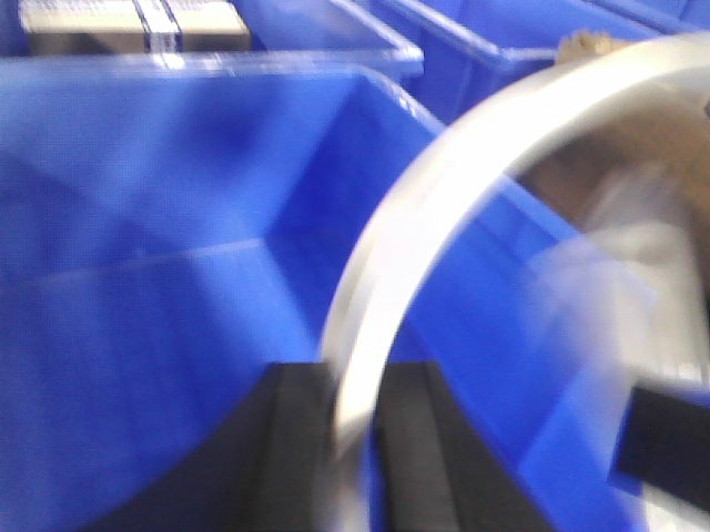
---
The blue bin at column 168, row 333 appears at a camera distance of 0.392 m.
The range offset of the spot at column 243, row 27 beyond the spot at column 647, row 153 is 0.195 m.
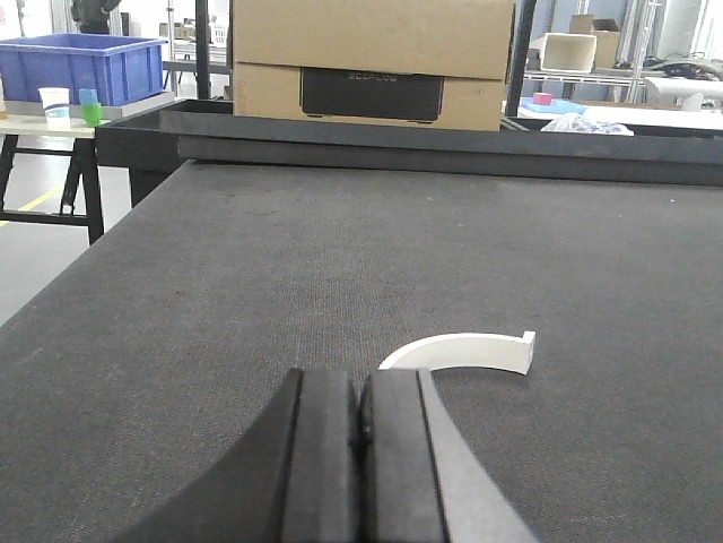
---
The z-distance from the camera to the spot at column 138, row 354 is 0.397 m.
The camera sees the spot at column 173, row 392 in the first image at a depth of 0.358 m.
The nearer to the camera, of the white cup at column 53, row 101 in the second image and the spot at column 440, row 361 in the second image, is the spot at column 440, row 361 in the second image.
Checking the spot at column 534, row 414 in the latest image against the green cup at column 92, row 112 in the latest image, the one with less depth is the spot at column 534, row 414 in the latest image.
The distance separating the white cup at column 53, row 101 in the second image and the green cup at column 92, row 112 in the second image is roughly 0.097 m.
